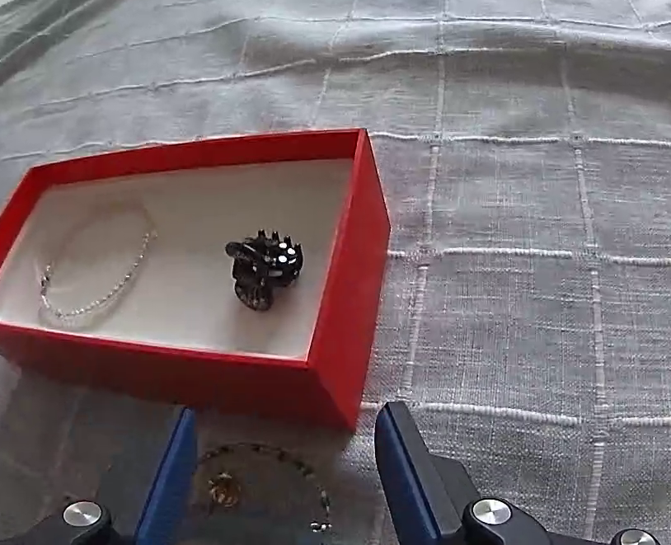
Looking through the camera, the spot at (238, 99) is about 31 cm away.
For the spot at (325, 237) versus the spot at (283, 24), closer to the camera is the spot at (325, 237).
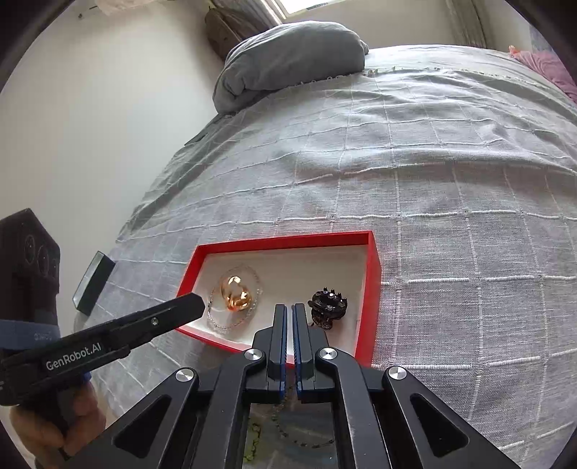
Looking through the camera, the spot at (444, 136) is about 23 cm away.
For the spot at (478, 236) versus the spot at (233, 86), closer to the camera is the spot at (478, 236).
